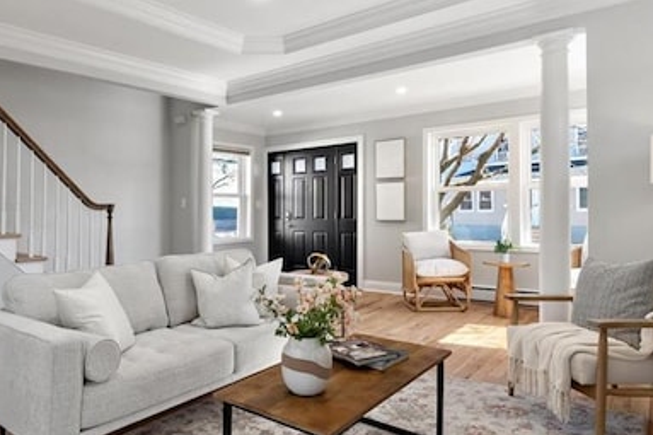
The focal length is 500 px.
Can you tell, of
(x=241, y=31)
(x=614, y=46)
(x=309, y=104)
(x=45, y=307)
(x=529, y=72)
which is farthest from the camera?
(x=309, y=104)

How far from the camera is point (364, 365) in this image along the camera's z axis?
86.2 inches

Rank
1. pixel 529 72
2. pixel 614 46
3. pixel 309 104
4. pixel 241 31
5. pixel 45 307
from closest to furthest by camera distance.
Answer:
pixel 45 307, pixel 614 46, pixel 241 31, pixel 529 72, pixel 309 104

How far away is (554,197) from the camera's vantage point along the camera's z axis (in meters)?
3.67

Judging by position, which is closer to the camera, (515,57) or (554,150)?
(554,150)

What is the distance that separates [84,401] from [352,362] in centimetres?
114

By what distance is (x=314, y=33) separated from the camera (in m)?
4.19

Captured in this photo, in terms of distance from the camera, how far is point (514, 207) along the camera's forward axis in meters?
6.27

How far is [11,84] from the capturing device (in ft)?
14.2

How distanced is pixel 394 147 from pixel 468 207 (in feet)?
4.02

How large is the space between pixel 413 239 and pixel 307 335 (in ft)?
14.0

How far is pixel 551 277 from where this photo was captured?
3.68 metres

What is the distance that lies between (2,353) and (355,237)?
18.6 ft

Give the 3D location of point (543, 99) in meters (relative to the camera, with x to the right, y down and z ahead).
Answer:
(1.49, -0.82, 3.76)

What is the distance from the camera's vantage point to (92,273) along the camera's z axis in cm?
259

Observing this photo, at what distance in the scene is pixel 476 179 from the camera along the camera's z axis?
6.56 metres

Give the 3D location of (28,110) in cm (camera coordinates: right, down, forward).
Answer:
(-290, -105, 450)

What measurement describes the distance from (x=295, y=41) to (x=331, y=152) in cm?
326

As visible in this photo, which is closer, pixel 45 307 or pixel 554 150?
pixel 45 307

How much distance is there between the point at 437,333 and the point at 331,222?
121 inches

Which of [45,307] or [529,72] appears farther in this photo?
[529,72]

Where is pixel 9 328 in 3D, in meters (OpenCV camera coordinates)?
(-1.37, 0.48, 1.96)

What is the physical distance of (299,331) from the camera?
1.90 m
